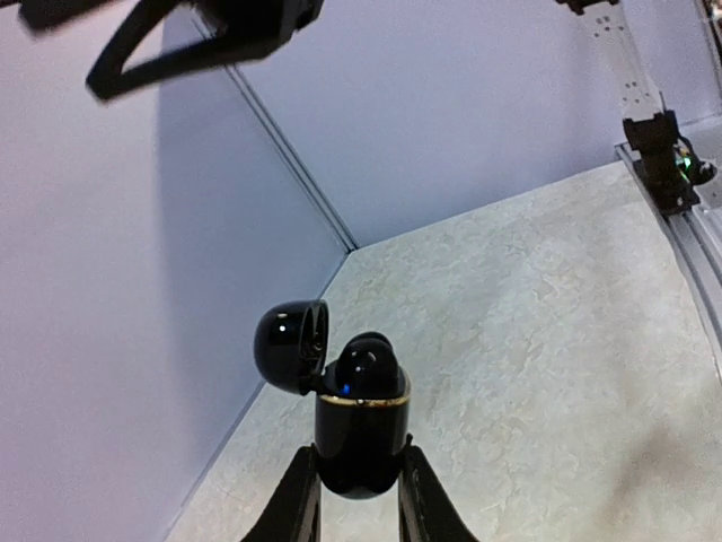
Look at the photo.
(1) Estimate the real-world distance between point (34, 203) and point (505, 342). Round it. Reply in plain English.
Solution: I'd say 29 in.
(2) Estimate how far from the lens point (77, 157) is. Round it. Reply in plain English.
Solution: Somewhere near 21 in.
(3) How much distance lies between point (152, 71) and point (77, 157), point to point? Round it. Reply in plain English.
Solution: They're about 24 in apart.
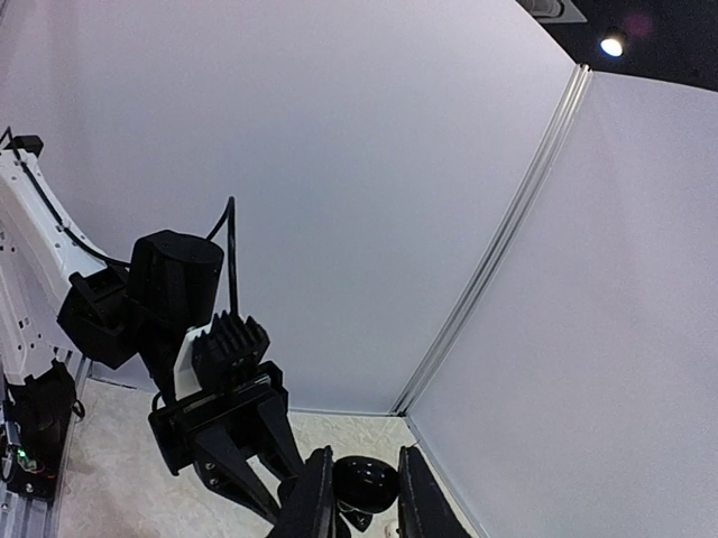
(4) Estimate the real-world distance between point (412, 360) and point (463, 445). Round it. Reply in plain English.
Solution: I'd say 9 in.
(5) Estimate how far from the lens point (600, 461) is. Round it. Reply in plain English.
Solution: Somewhere near 19 in.
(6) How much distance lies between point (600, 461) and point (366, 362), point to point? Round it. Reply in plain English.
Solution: They're about 21 in apart.
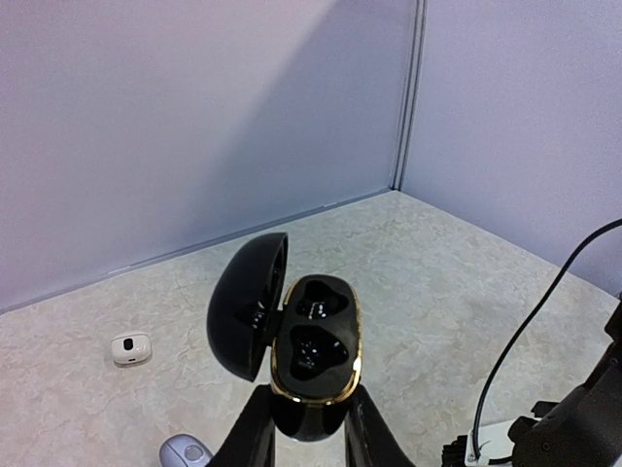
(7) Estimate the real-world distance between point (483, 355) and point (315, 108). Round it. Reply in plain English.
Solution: I'd say 23 in.
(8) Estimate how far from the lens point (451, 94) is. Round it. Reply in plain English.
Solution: Somewhere near 31 in.
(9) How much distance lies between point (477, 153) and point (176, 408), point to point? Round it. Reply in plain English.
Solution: They're about 34 in apart.
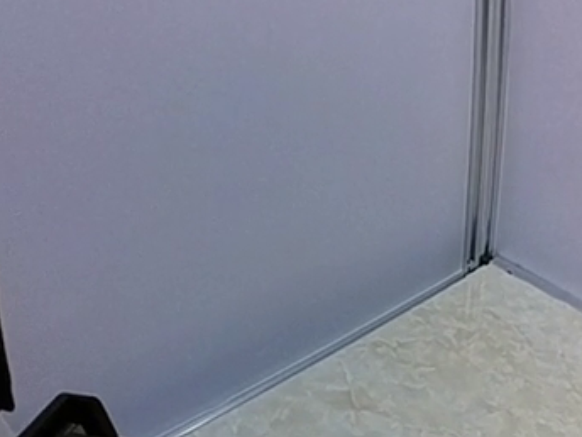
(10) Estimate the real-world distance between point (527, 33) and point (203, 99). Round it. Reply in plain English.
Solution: I'd say 15 in.
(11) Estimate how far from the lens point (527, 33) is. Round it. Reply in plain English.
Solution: Somewhere near 24 in.
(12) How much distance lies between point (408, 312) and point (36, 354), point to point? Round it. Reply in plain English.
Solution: They're about 16 in apart.
